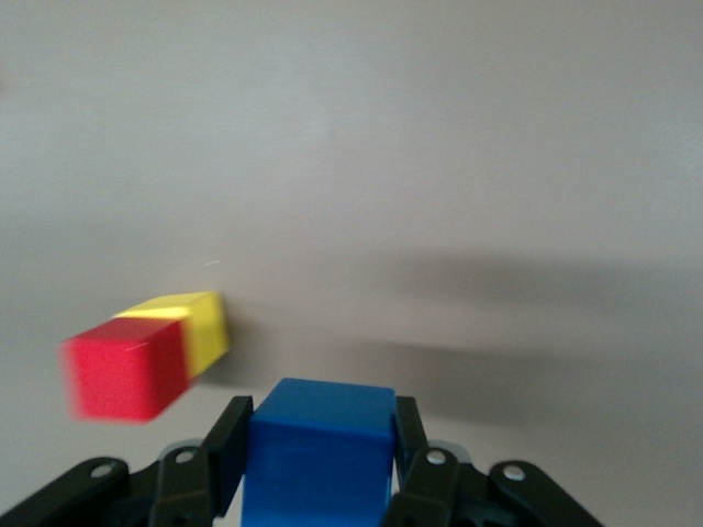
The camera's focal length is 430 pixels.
what is distance of point (108,184) to the camera
Give it in mm. No need to be exact. Digits only.

327

Give a pixel on the blue block, and its distance along the optical axis in mm.

(319,450), 132 mm

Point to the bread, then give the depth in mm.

Not in frame.

